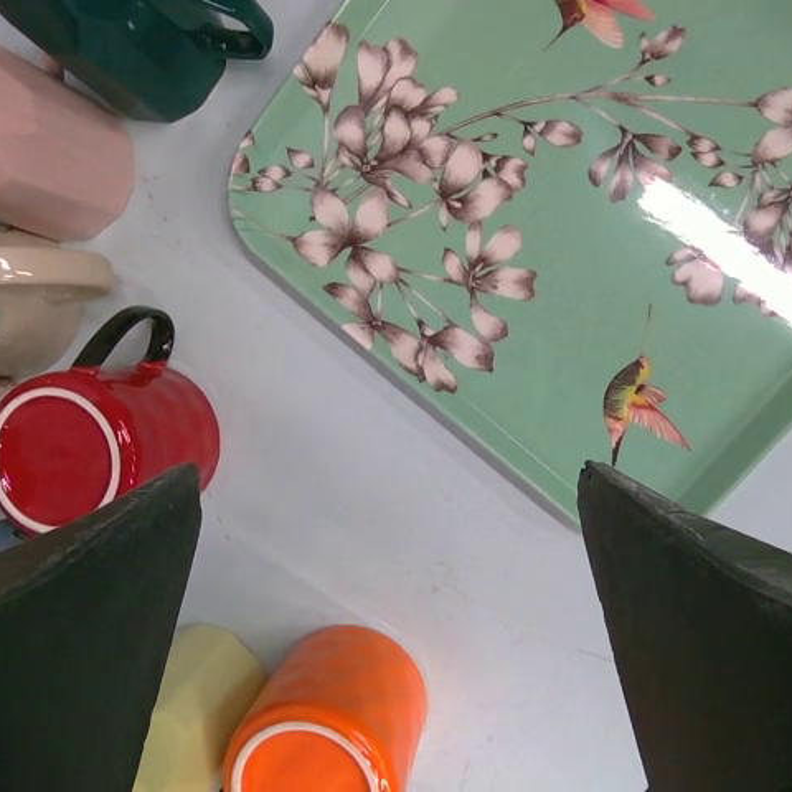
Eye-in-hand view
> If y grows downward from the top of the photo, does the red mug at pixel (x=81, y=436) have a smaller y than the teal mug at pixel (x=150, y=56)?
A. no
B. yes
A
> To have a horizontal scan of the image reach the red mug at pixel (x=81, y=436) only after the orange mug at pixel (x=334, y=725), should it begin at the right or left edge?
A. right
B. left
A
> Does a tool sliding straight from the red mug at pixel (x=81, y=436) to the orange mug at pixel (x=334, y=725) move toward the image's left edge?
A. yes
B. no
B
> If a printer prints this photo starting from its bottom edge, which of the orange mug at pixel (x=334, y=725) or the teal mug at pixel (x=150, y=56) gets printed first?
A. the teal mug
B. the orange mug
B
